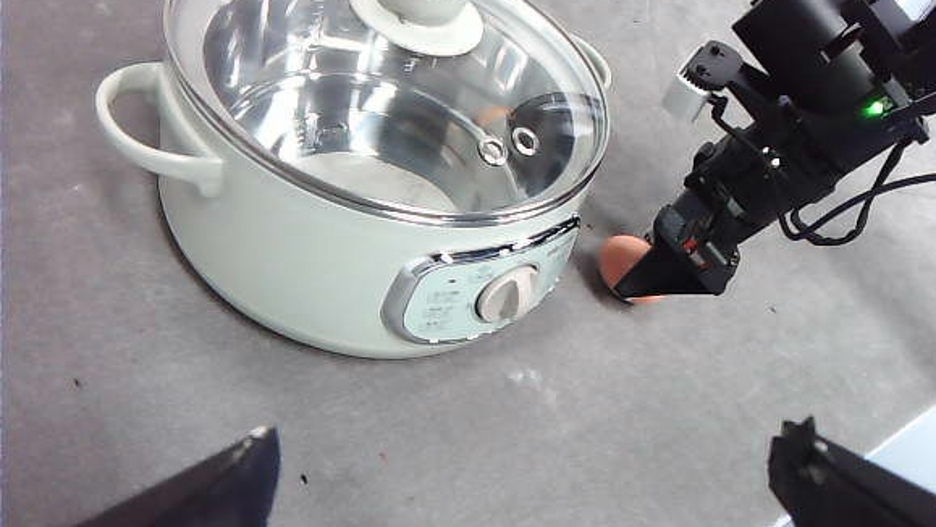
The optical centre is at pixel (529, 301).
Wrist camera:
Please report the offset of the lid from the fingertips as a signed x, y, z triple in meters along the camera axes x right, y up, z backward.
(-0.016, 0.152, -0.356)
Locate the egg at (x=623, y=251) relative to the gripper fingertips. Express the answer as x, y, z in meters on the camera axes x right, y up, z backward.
(0.068, 0.063, -0.394)
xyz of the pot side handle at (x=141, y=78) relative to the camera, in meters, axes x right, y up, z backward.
(-0.186, 0.107, -0.355)
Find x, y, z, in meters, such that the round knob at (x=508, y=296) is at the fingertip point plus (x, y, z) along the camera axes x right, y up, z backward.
(-0.011, 0.029, -0.257)
